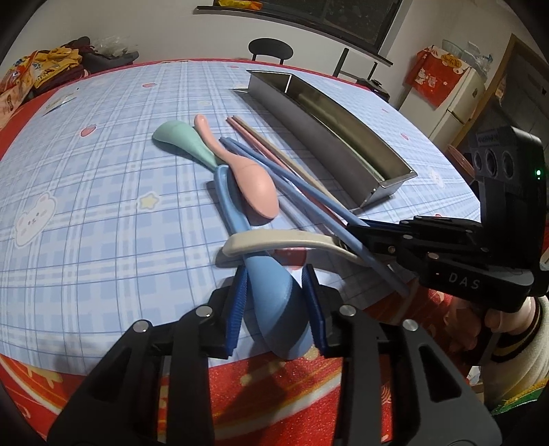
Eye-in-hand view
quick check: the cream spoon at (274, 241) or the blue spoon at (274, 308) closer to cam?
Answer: blue spoon
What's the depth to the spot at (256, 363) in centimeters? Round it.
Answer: 10
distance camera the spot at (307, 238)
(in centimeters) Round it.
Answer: 14
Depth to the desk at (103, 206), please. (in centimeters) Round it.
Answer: 13
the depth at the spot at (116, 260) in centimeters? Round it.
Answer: 11
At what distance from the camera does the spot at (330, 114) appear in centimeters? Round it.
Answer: 29
